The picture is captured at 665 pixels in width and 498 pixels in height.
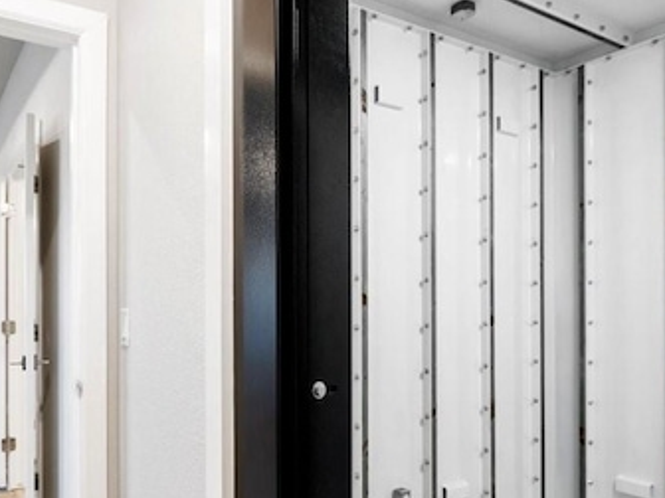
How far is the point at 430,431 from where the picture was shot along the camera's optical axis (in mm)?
2451

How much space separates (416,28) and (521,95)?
0.72 metres

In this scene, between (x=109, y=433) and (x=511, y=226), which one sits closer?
(x=109, y=433)

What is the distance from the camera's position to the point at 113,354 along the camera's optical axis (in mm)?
1678

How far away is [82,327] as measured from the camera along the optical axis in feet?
5.35

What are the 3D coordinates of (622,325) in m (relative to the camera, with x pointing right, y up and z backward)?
(1.33, -0.38, -2.84)

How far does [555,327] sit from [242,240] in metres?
2.35

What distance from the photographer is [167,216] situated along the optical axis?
1.41 metres

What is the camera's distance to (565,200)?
3.06 metres

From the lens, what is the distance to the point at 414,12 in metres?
2.54

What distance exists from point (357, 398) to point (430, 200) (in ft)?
3.06

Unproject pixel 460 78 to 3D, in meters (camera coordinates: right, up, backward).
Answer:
(0.55, 0.77, -2.71)

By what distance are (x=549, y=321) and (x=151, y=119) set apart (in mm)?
2293

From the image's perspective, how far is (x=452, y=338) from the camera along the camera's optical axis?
2.58 metres

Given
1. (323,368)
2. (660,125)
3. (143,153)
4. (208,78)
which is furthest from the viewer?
(660,125)

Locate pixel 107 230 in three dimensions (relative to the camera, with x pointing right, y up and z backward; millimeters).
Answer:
(-737, 62, -1698)

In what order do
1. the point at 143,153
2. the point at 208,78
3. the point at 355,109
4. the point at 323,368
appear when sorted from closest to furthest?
the point at 323,368 → the point at 208,78 → the point at 143,153 → the point at 355,109

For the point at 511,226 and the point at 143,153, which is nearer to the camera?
the point at 143,153

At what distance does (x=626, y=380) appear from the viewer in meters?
2.81

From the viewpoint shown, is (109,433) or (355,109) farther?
(355,109)

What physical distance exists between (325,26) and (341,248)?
1.35 ft

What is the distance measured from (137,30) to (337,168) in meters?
0.98

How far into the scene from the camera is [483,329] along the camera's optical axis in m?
2.71
